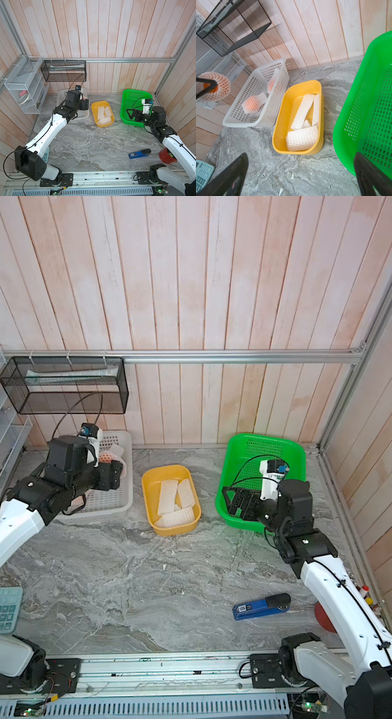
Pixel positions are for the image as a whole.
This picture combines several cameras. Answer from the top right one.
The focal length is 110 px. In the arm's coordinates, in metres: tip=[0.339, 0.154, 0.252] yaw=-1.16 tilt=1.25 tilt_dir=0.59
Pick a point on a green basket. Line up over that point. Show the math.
Green basket: pixel (360, 81)
Where the gripper would land: (353, 187)
Error right in the picture ~ 0.091 m
Error up in the picture ~ 0.191 m
Picture right, in the arm's axes = (cos(yaw), sin(yaw)) = (cos(-1.16), sin(-1.16)) = (0.399, -0.917)
Picture up, in the arm's axes = (-sin(yaw), cos(yaw)) = (0.917, 0.399)
Move = error right * picture right + error up * picture up = 0.091 * (0.399, -0.917) + 0.191 * (0.917, 0.399) = (0.211, -0.007) m
New position = tip + move = (0.339, 0.154) + (0.211, -0.007) = (0.550, 0.147) m
Distance to move = sqrt(0.211**2 + (-0.007)**2) = 0.211 m
Lined up before moving (within 0.02 m)? 0.211 >= 0.02, so no
